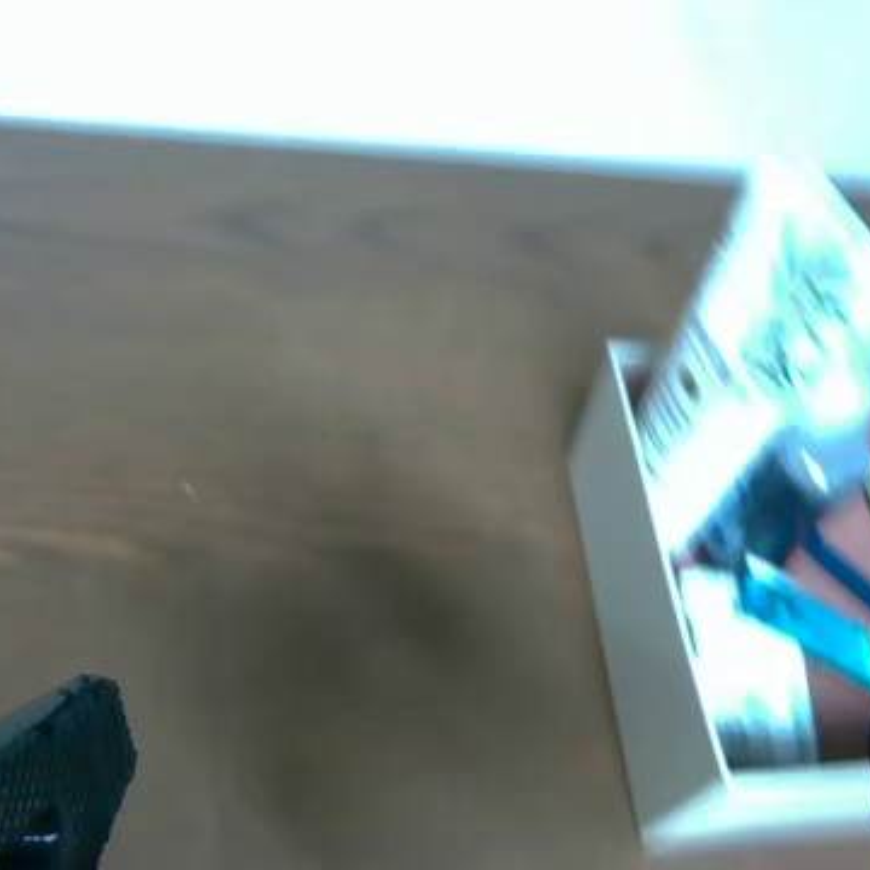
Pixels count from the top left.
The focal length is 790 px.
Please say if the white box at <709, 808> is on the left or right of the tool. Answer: right
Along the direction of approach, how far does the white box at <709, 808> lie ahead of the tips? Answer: about 11.4 cm
